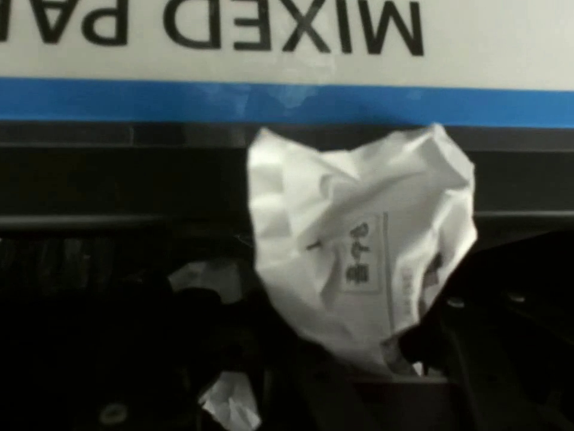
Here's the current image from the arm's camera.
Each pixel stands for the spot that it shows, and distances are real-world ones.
The segment joining point (x=134, y=27) and point (x=76, y=41) has a length of 15 mm.
The depth of point (x=76, y=41) is 107 mm.
A straight line from point (x=88, y=221) to point (x=34, y=145) would be 22 mm long.
Between point (x=539, y=133) and point (x=34, y=145), the one that comes first in depth is point (x=34, y=145).
Between point (x=88, y=221) and point (x=533, y=222), the object deeper in the scene is point (x=533, y=222).
Point (x=203, y=46) is at a depth of 114 mm.
Point (x=134, y=27) sits 111 mm from the camera.
